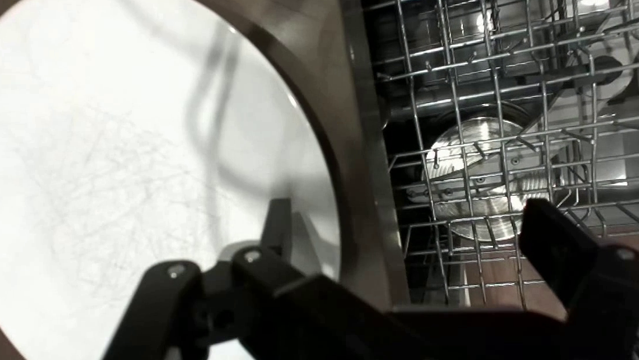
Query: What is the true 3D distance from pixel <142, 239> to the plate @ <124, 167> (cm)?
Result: 3.2
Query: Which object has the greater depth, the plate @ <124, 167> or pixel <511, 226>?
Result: pixel <511, 226>
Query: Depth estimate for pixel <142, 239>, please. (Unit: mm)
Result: 190
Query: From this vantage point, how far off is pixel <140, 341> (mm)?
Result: 85
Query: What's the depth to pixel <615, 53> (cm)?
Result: 41.6
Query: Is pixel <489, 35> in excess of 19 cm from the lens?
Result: Yes
